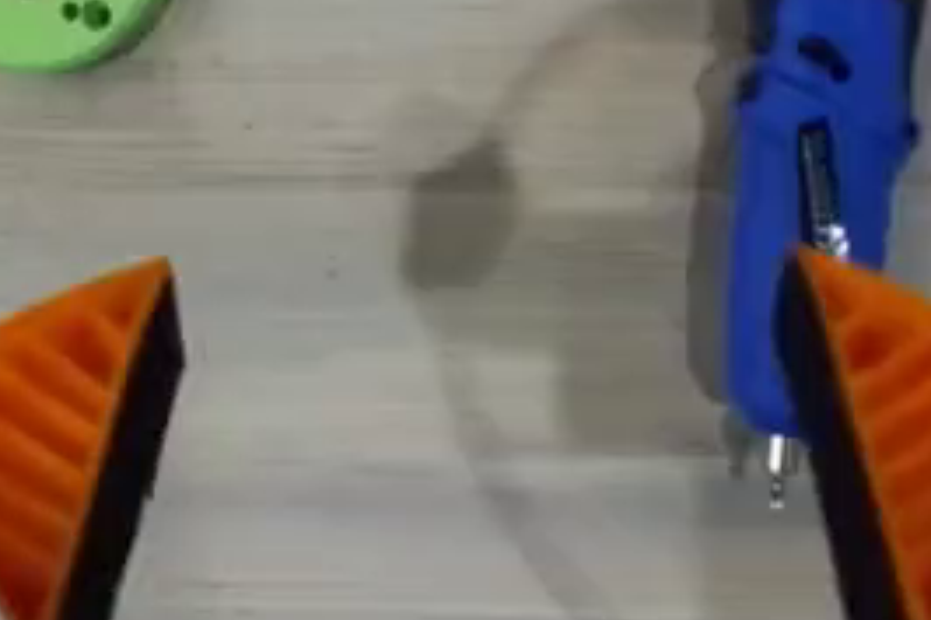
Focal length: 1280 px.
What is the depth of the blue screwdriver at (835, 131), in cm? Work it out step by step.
True size ≈ 5.3 cm
Opposite edges: (734, 123), (915, 138)
Size in pixels = √((915 - 734)² + (138 - 123)²) = 182 px
Depth = focal length × true size / size in pixels = 1280 × 5.3 / 182 = 37.3 cm
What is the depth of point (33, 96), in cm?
43.9
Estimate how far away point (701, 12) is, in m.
0.414
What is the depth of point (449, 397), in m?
0.433
